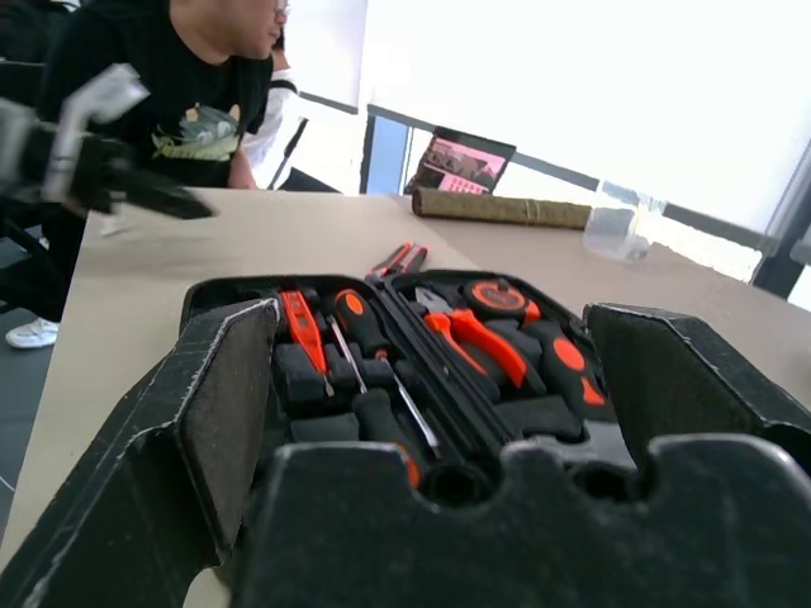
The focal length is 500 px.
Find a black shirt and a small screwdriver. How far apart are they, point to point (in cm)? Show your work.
Black shirt: at (184, 132), depth: about 91.6 cm
Small screwdriver: at (359, 322), depth: about 34.3 cm
Gap across the image: about 49.3 cm
Depth gap = 91.6 - 34.3 = 57.3 cm
Total distance = sqrt(gap across the image^2 + depth gap^2) = sqrt(49.3^2 + 57.3^2) = 75.6 cm
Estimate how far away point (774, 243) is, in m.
0.792
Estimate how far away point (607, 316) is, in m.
0.095
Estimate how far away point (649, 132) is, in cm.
89.5
